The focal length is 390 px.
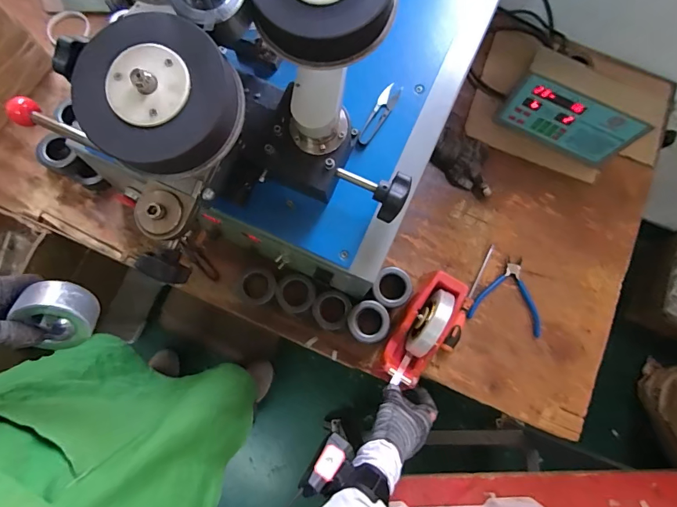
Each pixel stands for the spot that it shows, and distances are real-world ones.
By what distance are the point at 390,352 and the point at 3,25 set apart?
86.3cm

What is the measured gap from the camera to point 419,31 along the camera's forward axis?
22.63 inches

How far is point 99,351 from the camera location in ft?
2.382

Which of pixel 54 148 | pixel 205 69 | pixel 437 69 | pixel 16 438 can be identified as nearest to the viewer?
pixel 205 69

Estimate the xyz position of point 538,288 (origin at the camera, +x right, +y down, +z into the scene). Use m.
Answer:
(0.375, 0.066, 0.733)

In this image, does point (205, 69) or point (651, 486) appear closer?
point (205, 69)

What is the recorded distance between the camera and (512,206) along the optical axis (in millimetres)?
772

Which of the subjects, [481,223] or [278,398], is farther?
[278,398]

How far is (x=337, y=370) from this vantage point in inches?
51.64

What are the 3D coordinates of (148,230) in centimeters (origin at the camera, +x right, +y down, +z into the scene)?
(-20.8, -2.6, 42.8)

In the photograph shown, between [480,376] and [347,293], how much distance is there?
0.914 feet

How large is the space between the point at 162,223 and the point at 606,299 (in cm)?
76.3

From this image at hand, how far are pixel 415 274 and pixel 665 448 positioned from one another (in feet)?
3.459

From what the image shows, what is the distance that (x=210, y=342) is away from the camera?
4.322 ft

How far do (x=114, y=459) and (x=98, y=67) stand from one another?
1.292ft

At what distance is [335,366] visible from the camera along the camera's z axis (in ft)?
4.314

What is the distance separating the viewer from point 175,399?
67.0 cm

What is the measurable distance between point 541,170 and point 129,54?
0.749 metres

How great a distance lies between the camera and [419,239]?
2.480ft

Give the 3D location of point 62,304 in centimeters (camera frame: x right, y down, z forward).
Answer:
(-26.6, 4.9, 37.7)

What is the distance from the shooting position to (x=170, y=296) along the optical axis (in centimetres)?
132.6

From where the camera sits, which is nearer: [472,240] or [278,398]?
[472,240]

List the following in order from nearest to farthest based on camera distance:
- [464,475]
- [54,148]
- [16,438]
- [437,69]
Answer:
[16,438] → [437,69] → [464,475] → [54,148]
